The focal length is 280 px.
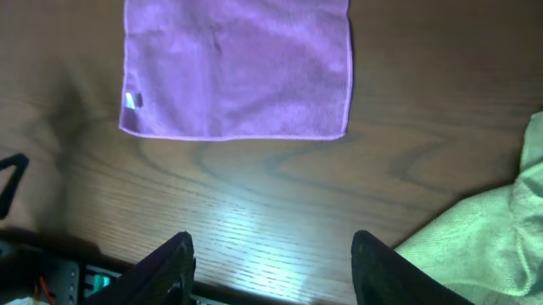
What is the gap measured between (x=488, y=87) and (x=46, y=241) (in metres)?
0.611

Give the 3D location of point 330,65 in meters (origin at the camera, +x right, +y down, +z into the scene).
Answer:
(0.067, -0.094, 0.300)

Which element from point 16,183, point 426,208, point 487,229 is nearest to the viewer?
point 487,229

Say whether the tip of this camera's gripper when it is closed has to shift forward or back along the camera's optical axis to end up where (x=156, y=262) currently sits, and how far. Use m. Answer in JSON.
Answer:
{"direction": "back", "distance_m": 0.025}

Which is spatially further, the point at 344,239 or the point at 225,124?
the point at 225,124

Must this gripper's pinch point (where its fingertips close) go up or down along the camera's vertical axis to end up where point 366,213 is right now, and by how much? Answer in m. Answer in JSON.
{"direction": "down", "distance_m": 0.031}

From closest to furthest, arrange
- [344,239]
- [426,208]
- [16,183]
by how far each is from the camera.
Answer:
[426,208], [344,239], [16,183]

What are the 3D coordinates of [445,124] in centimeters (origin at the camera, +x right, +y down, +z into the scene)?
(17.5, -2.6, 27.0)

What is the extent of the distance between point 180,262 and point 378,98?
0.869ft

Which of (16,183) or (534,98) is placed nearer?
(534,98)

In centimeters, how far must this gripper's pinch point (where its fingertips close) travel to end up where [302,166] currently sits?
22.0

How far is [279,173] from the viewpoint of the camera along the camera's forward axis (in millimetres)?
318

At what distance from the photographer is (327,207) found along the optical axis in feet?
0.994

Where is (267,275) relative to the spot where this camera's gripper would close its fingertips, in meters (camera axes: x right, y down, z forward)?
(-0.001, 0.112, 0.228)

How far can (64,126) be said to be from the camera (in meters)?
0.409

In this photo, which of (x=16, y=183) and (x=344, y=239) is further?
(x=16, y=183)

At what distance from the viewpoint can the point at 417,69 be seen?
27.7 centimetres

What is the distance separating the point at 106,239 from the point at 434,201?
1.381 feet

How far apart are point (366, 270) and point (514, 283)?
24.1cm

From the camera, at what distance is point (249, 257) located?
1.079ft

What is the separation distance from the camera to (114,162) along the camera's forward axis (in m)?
0.383

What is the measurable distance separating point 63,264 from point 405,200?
44.2 cm

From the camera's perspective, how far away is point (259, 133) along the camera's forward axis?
12.73 inches

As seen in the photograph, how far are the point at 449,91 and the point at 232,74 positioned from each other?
0.767ft

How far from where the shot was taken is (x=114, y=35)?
1.253 feet

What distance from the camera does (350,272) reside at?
0.297m

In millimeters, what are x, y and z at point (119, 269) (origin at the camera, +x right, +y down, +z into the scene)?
(-205, 163, 374)
